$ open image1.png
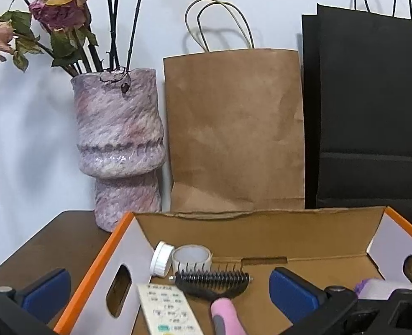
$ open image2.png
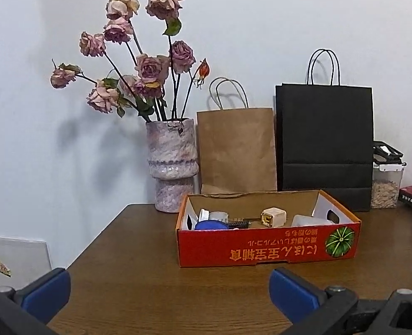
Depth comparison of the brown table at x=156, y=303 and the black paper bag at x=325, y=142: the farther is the black paper bag.
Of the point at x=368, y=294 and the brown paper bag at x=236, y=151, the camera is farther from the brown paper bag at x=236, y=151.
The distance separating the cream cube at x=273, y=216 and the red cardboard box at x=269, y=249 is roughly 17.3 cm.
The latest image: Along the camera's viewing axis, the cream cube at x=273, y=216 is 67.2 cm out.
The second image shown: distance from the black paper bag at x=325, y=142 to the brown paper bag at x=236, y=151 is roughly 23.4 cm
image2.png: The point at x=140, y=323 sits 36.4 cm from the camera.
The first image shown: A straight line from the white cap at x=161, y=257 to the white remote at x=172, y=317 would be 8.8 cm long.
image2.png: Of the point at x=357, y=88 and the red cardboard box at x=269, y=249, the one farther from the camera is the point at x=357, y=88.
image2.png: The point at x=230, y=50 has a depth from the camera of 83.2 cm.
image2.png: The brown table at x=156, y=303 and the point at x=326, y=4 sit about 88.2 cm from each other.
